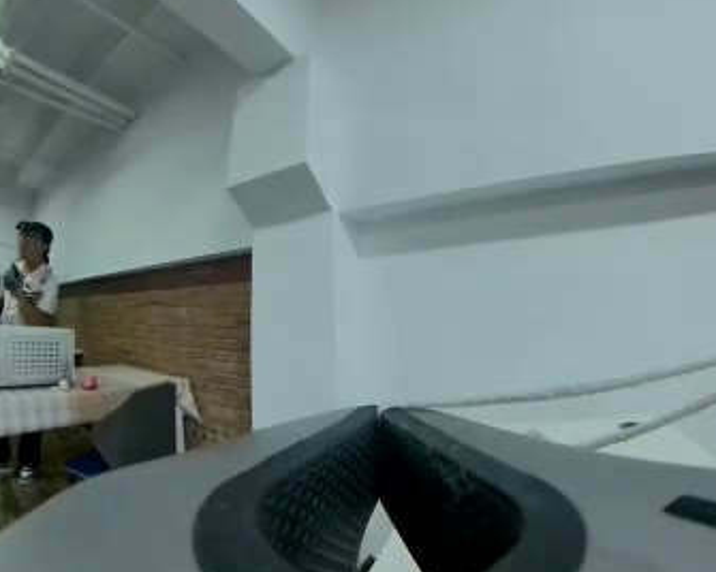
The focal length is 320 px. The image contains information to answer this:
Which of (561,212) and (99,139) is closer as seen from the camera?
(561,212)

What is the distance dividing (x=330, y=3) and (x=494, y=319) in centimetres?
176.6

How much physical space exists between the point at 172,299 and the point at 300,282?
1.235 m

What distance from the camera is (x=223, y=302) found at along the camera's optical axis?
1714 millimetres

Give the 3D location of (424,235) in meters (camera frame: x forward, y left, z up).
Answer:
(1.199, -0.252, 0.190)

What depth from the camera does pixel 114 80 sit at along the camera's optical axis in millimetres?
2154

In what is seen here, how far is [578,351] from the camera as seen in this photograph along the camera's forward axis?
929 mm

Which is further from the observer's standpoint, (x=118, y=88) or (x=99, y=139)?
(x=99, y=139)

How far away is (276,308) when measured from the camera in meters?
1.268

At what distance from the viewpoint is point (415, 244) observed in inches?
47.83

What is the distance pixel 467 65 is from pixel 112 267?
269.8cm

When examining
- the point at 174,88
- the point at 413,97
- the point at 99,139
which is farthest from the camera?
the point at 99,139

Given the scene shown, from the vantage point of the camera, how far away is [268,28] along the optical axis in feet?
3.272

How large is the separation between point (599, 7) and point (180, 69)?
2762 mm

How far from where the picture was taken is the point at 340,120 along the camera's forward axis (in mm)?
1232

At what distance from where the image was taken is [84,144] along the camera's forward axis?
2.970 m

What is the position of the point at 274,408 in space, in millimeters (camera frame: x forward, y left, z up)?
(1242, 329, -490)

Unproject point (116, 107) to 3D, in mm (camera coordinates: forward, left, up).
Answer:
(2182, 2128, 1490)

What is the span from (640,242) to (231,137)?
5.320 feet

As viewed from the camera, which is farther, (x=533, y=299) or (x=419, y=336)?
(x=419, y=336)

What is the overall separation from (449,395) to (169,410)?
1278 millimetres

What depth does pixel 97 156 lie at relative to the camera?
2664 millimetres

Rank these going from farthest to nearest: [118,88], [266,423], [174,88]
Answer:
[118,88], [174,88], [266,423]
